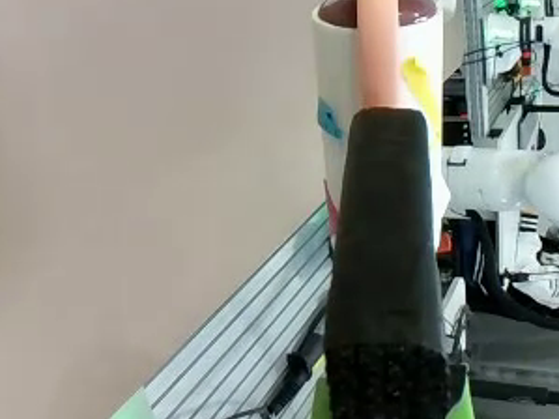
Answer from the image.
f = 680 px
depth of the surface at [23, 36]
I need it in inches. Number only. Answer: 13.8
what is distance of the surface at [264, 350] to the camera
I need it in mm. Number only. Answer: 900
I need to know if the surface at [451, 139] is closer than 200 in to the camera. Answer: yes
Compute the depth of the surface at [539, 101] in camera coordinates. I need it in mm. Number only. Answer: 2666
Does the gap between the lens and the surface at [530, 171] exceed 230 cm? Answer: no
